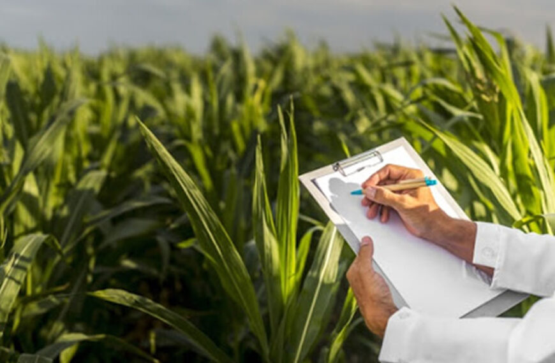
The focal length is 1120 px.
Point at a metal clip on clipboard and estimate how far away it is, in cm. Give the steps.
Position in the image: (358, 162)
Edge pixels: (333, 170), (381, 155)
Size in the image = √((381 - 333)² + (170 - 155)²) = 50 px
Real size ≈ 7.7 cm
Distance = focal length · real size / size in the image = 1120 · 7.7 / 50 = 172.5 cm
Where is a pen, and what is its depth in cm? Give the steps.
Position in the image: (404, 185)
Edge pixels: (351, 193), (436, 180)
Size in the image = √((436 - 351)² + (193 - 180)²) = 86 px
Real size ≈ 13.0 cm
Distance = focal length · real size / size in the image = 1120 · 13.0 / 86 = 169.3 cm
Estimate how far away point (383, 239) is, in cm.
166.0
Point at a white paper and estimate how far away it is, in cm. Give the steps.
Position in the image: (409, 251)
Edge pixels: (336, 172), (470, 311)
Size in the image = √((470 - 336)² + (311 - 172)²) = 193 px
Real size ≈ 28.6 cm
Distance = focal length · real size / size in the image = 1120 · 28.6 / 193 = 166.0 cm
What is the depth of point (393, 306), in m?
1.613
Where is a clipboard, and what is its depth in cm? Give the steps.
Position in the image: (352, 239)
Edge pixels: (331, 164), (507, 309)
Size in the image = √((507 - 331)² + (309 - 164)²) = 228 px
Real size ≈ 34.2 cm
Distance = focal length · real size / size in the image = 1120 · 34.2 / 228 = 168.0 cm
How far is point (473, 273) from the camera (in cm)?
166.4
